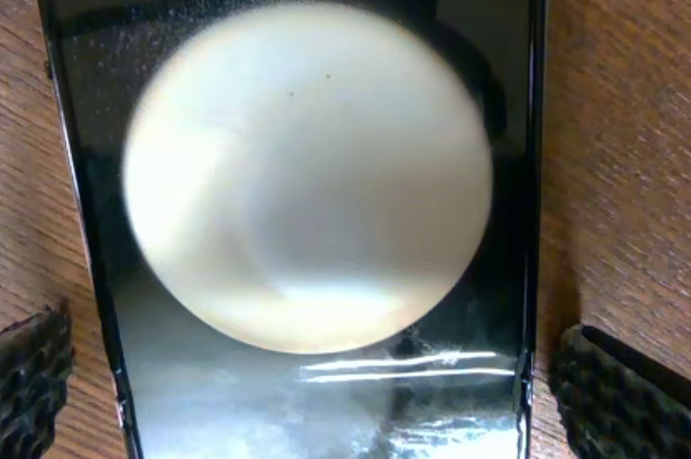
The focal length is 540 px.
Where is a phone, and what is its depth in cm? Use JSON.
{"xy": [293, 2], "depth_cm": 7.3}
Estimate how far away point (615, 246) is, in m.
0.095
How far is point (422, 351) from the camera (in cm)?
8.7
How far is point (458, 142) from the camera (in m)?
0.077
